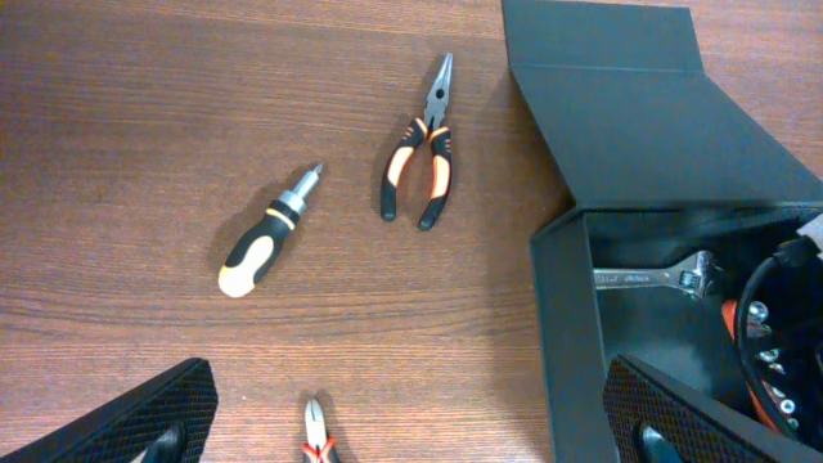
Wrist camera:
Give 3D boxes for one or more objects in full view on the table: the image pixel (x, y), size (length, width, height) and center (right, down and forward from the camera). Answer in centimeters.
- black and white screwdriver: [255, 252]; [11.0, 2.7, 3.1]; [-10.0, 0.0, 31.1] cm
- needle nose pliers: [431, 129]; [15.4, 5.1, 1.9]; [1.0, -7.7, 35.1] cm

